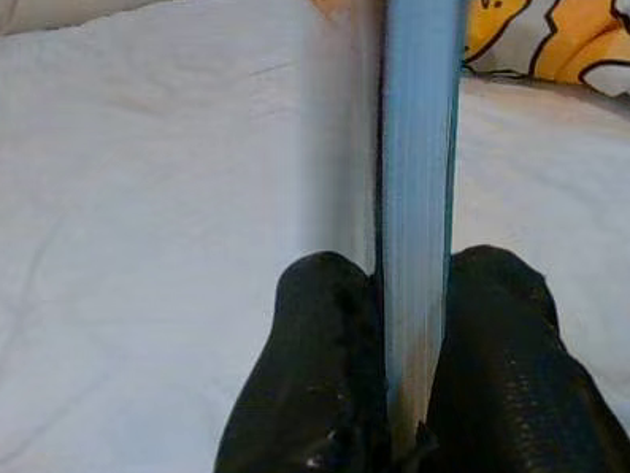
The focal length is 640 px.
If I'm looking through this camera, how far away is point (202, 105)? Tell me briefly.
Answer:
The camera sees point (202, 105) at a depth of 0.744 m.
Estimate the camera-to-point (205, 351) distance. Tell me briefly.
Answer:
Point (205, 351) lies at roughly 0.406 m from the camera.
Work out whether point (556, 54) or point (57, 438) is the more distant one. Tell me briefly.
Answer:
Of the two, point (556, 54) and point (57, 438), the farther is point (556, 54).
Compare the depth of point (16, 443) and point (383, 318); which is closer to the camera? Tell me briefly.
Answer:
Weighing point (16, 443) against point (383, 318) for camera distance, the nearer is point (383, 318).
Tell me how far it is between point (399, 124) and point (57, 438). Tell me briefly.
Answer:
The direct distance between point (399, 124) and point (57, 438) works out to 0.367 m.
